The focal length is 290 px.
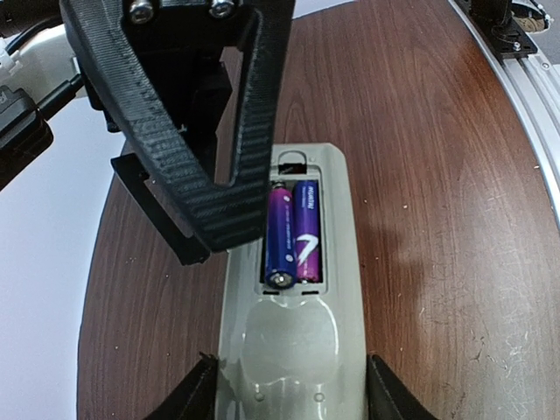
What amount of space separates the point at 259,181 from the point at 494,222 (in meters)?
0.258

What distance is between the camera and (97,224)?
528mm

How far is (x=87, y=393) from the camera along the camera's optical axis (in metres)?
0.368

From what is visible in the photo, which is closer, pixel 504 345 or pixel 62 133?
pixel 504 345

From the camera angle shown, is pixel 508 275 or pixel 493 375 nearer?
pixel 493 375

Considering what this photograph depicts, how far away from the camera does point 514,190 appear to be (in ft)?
0.753

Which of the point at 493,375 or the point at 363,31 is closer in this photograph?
the point at 493,375

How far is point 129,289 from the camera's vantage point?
0.400 metres

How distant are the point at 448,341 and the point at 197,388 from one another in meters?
0.221

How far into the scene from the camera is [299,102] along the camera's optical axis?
390mm

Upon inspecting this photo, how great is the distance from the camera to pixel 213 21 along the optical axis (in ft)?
0.211

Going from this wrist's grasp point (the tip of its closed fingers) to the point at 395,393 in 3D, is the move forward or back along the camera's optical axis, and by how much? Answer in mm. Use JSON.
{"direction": "back", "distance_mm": 27}

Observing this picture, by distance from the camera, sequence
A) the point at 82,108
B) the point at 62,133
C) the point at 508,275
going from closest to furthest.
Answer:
the point at 508,275 < the point at 62,133 < the point at 82,108

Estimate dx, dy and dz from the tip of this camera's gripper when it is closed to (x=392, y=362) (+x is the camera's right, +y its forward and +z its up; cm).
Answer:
(9.1, 13.4, -7.4)

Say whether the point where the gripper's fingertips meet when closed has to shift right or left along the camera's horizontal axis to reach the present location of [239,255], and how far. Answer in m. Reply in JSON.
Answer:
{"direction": "left", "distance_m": 0.019}

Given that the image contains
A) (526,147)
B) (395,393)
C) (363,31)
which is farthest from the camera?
(363,31)

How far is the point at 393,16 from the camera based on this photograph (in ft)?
1.278

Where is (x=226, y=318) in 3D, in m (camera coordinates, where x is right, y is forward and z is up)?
(-0.021, 0.094, -0.034)

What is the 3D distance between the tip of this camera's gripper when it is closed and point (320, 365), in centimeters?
2.0

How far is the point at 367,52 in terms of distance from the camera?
14.83 inches

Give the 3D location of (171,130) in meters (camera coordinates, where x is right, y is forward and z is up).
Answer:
(-0.026, 0.059, 0.019)

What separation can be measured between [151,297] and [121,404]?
0.181 metres

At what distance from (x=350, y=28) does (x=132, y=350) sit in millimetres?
610

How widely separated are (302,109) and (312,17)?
10.03 inches

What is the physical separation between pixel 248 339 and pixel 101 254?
50.8cm

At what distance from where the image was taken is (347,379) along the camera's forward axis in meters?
0.078

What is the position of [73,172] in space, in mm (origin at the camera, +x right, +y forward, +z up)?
(-438, 490, 94)
